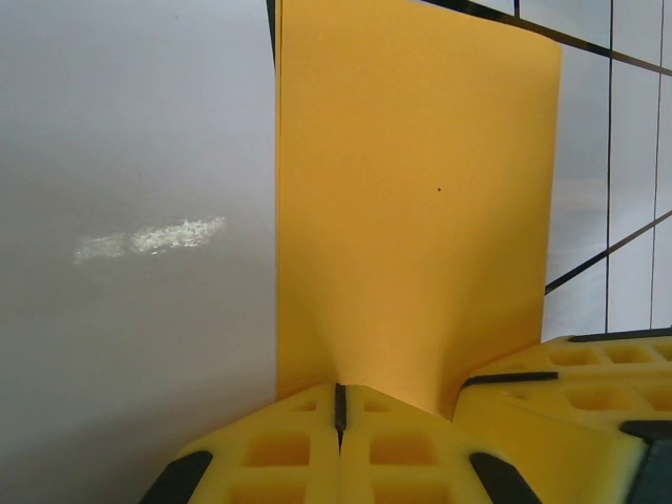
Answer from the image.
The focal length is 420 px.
* **depth of the point at [154, 201] (centimeters):** 7
* **depth reading for the point at [246, 28] (centimeters):** 8
* **the point at [237, 114] depth estimate (centimeters):** 8
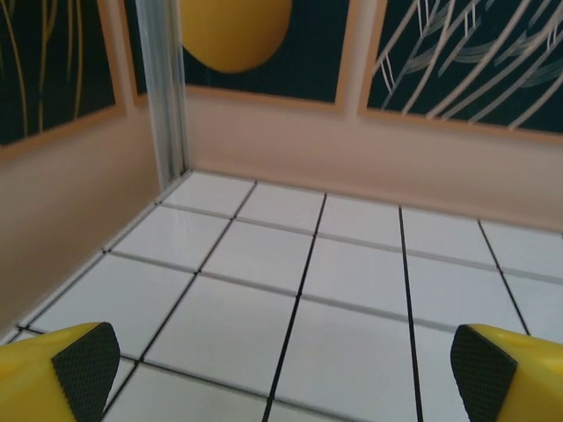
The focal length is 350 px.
* **depth of the point at [438, 81] (centimeters):** 41
* **depth reading for the point at [532, 243] (centimeters):** 41
* **the point at [502, 193] depth estimate (centimeters):** 46
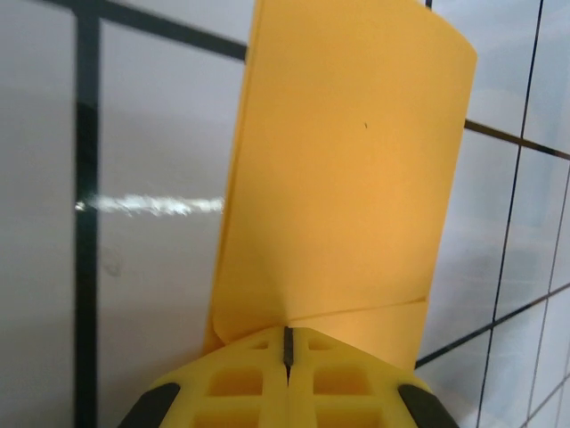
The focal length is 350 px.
* **depth of the point at [470, 369] (centimeters):** 18
* **depth reading for the point at [353, 88] (centimeters):** 10
* **the point at [59, 249] depth estimate (centimeters):** 6
